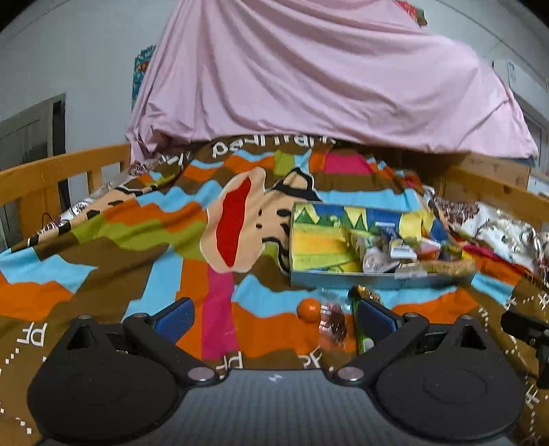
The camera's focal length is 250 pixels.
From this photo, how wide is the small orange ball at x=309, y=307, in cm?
It measures about 3.1 cm.
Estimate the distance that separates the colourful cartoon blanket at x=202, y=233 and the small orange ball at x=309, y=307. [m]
Estimated: 0.218 m.
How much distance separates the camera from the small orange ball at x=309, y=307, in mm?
I'd say 316 mm.
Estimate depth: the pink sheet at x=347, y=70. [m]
Roughly 0.688 m.
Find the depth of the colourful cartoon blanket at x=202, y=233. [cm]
It's 41.7 cm away.
